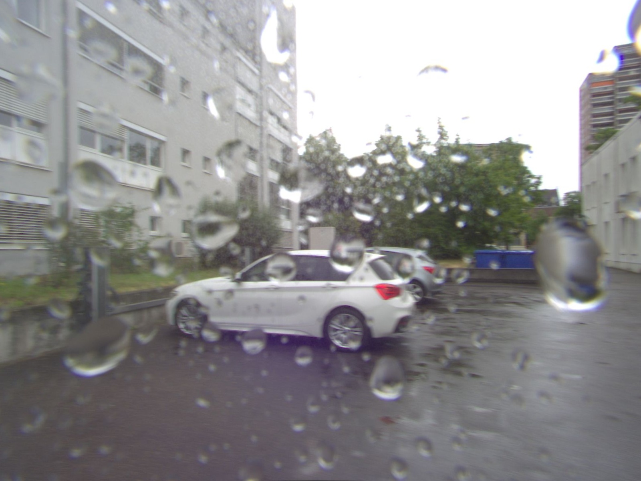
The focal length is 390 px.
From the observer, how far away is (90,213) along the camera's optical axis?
12.9 metres

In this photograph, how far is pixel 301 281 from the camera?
600 cm

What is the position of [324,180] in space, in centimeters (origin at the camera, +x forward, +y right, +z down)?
(3982, 40, -578)

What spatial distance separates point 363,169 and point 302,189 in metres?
14.6

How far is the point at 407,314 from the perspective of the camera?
5652 mm

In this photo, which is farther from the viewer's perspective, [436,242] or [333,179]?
[333,179]

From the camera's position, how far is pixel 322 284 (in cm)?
581

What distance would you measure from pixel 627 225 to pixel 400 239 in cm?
1570

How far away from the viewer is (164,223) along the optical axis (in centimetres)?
1613

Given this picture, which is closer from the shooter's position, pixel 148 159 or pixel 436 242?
pixel 148 159

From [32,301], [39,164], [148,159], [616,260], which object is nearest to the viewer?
[32,301]

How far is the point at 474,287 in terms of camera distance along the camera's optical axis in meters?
14.3

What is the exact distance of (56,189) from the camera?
11553 millimetres

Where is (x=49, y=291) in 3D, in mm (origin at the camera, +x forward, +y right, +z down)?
(6787, -4731, 853)

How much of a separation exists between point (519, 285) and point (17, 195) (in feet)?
52.2

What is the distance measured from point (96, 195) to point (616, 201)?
3147 centimetres

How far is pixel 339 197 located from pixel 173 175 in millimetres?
25150

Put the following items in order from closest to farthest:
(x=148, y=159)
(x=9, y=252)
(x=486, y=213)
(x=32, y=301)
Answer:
(x=32, y=301) < (x=9, y=252) < (x=148, y=159) < (x=486, y=213)

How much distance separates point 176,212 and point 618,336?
15357 millimetres

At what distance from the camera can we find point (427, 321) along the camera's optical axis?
8.16 m

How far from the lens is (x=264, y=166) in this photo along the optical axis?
2549 cm

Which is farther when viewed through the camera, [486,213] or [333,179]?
[333,179]

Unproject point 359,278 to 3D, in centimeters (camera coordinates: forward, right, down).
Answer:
(575, 57, 54)
